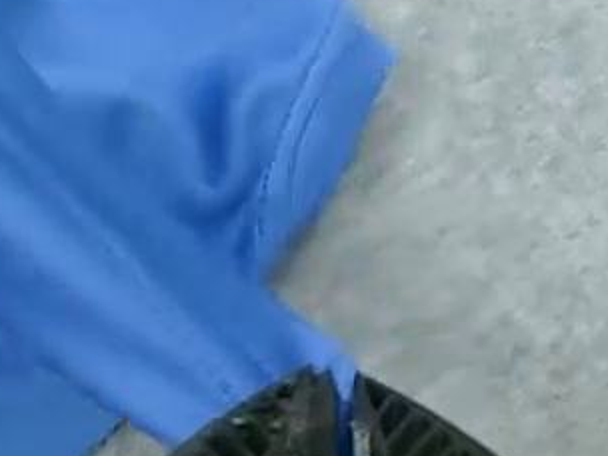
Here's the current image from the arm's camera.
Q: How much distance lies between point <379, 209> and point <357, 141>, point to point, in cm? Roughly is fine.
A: 2 centimeters
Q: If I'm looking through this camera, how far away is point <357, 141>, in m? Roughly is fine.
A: 0.29 meters
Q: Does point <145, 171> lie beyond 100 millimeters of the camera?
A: yep
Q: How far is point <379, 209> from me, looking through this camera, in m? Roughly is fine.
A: 0.30 meters
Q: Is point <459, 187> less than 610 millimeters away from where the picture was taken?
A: yep
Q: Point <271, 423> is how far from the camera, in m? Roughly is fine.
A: 0.12 meters
